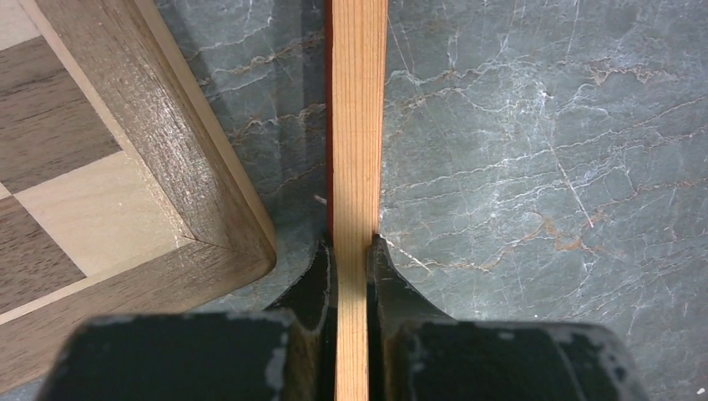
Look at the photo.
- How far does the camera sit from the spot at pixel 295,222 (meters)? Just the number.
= 0.145
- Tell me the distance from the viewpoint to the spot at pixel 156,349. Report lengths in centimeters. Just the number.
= 3.2
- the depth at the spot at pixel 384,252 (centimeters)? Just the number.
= 12.5
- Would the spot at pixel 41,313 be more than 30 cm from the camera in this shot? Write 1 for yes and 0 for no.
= 0
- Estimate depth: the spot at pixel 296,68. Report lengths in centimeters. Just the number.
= 12.4
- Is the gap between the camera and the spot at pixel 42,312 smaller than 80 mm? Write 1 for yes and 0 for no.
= 0
